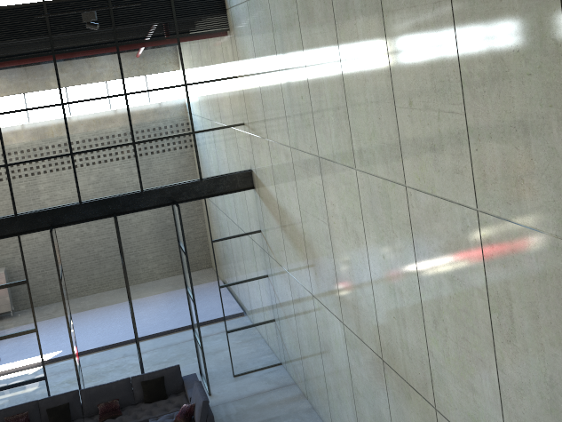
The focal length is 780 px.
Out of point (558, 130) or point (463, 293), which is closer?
point (558, 130)

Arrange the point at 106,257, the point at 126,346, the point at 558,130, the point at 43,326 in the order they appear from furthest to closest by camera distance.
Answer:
the point at 106,257 > the point at 43,326 > the point at 126,346 > the point at 558,130

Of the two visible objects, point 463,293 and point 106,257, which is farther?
point 106,257

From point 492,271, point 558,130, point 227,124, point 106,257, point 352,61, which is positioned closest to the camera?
point 558,130

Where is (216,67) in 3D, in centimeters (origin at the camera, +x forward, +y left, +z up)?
(1419, 119, 262)

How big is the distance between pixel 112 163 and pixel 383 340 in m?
6.84

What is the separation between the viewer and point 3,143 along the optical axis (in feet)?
44.3

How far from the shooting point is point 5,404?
14.3 metres

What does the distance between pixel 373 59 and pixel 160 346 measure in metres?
11.4

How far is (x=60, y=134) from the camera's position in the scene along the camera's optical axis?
13.7m

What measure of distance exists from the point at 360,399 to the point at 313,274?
1962 millimetres

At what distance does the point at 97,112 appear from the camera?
45.3 feet

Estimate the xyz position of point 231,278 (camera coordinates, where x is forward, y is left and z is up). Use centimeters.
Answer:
(1495, 93, -125)

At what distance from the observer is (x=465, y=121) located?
19.7 feet

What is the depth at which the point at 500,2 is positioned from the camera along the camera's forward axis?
16.9 ft

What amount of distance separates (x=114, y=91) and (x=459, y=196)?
29.0 feet

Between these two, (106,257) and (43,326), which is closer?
(43,326)

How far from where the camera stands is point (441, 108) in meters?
6.38

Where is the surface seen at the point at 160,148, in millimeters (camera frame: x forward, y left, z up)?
(14194, 2183, 1135)

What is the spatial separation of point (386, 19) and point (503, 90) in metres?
2.05

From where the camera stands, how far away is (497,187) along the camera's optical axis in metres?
5.76

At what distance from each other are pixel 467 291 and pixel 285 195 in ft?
19.8

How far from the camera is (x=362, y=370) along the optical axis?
33.4ft
